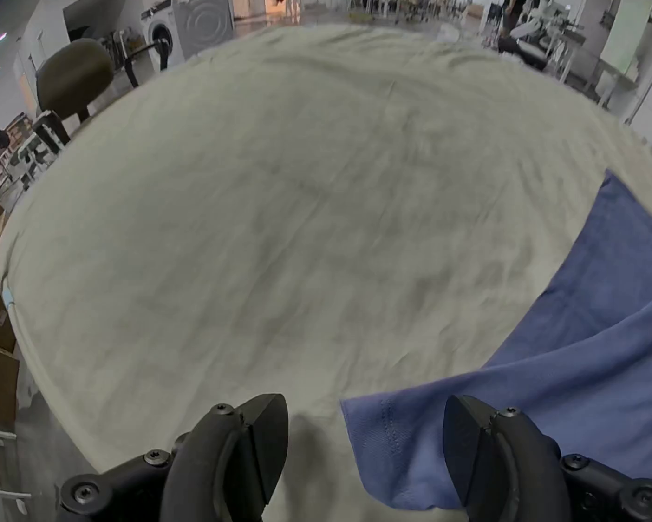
> Which one is less deep in the scene, point (415, 219) or point (183, 336)? Reply in plain English.
It looks like point (183, 336) is nearer.
> From the camera, how far is point (466, 257)? Report lengths in centimeters. Reply in plain English.
It's 15.6 cm away.
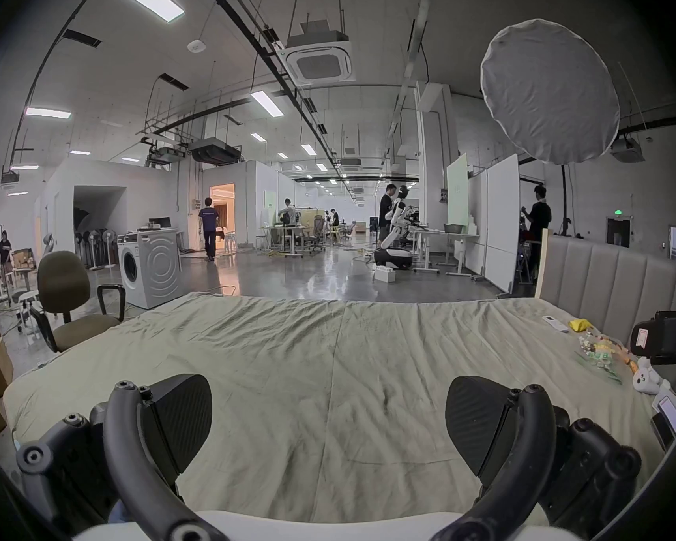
> Which one is less deep in the scene, point (324, 235) or point (464, 198)? Reply in plain English.
It looks like point (464, 198) is nearer.
> From the camera, how far is point (293, 302)? Report lengths in centimeters. Reply in plain English.
It's 100.6 cm away.
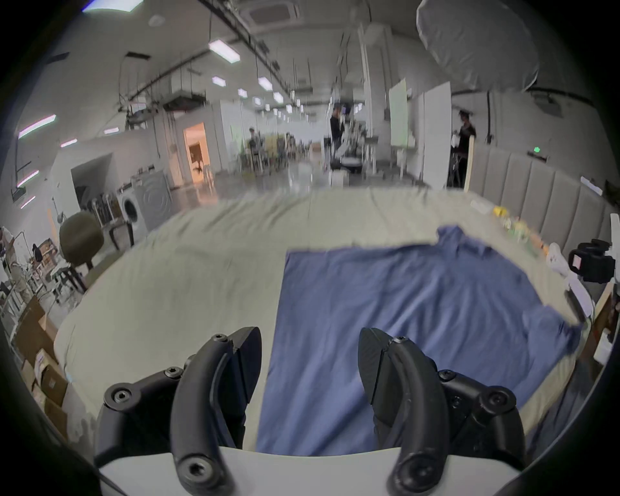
> Which one is less deep in the scene, point (387, 255) or point (402, 203)? Reply in plain English.
It looks like point (387, 255) is nearer.
> From the camera, how far is point (154, 298)? Report lengths in centimeters. Reply in plain English.
It's 34.4 cm away.
